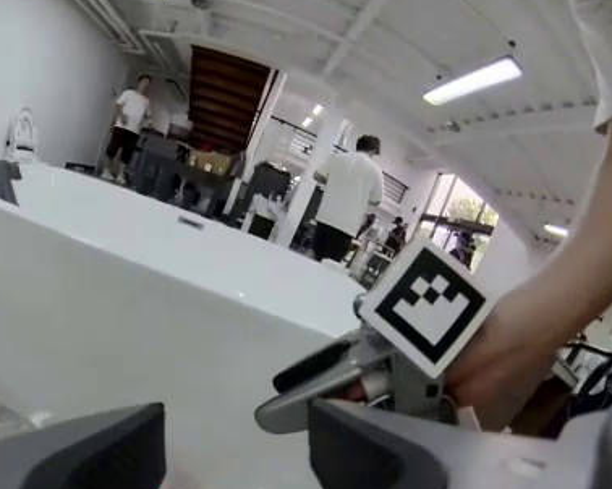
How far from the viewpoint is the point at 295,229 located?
11.902 ft

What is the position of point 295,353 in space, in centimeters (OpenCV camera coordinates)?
(-1.0, 16.4, 34.9)

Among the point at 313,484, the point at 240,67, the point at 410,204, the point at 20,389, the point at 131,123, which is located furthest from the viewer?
the point at 410,204

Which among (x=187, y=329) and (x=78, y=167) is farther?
(x=78, y=167)

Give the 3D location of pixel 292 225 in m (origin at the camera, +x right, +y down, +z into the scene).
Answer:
(-0.194, -0.273, 3.622)

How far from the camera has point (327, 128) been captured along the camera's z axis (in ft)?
11.555

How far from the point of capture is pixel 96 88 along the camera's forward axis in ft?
8.886

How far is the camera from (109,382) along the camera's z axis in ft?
0.948

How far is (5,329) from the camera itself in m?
0.218

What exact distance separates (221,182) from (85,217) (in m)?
2.365

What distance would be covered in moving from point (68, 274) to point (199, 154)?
10.617 ft

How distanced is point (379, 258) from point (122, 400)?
12.789ft

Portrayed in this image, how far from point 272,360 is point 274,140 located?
4.532 meters

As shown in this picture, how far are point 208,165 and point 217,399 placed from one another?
322.2 cm

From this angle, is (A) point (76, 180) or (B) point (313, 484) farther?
(A) point (76, 180)

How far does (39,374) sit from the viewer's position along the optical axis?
9.79 inches

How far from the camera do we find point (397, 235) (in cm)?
637.0

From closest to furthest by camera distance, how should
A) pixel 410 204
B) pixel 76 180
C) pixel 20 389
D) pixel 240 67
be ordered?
pixel 20 389 < pixel 76 180 < pixel 240 67 < pixel 410 204

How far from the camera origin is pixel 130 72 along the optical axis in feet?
11.370

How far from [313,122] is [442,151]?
7.244 ft

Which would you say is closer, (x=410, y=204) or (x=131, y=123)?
(x=131, y=123)

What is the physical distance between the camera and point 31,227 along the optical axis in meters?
0.221

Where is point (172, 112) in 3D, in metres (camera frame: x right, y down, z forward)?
(-2.740, -3.080, 4.670)
